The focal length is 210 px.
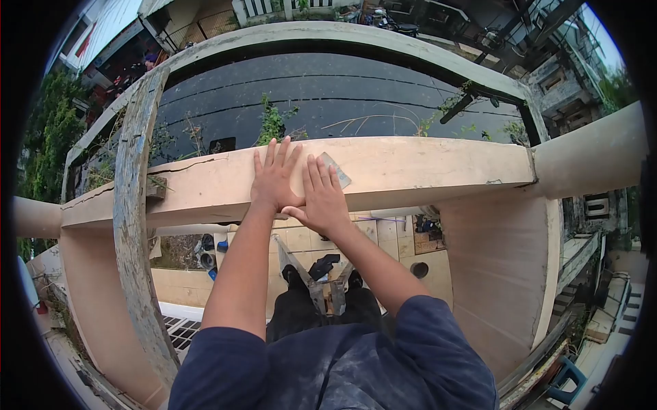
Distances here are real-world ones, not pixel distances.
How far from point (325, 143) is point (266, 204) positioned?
0.211 meters

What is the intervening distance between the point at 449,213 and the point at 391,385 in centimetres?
144.3

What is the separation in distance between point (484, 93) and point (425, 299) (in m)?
1.205

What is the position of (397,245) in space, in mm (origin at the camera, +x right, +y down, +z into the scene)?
(1202, 782, 3906)

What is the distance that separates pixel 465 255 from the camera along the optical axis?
116.0 centimetres

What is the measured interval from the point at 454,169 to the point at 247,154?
55.7cm

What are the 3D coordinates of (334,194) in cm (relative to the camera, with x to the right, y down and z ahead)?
(-0.1, -2.5, 46.7)

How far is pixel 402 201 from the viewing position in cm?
192.1

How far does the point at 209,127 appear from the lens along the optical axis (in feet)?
2.637

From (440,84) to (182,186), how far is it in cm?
124.0

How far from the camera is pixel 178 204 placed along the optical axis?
45.1cm

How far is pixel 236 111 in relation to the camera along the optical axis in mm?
817

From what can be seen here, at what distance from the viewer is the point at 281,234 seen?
362.8 cm

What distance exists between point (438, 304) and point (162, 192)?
731 mm

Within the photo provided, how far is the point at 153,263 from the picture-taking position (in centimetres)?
328.5

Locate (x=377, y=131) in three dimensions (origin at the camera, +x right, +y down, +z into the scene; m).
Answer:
(0.182, -0.319, 0.852)

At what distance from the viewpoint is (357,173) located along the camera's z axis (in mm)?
492

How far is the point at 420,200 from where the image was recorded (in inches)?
66.51
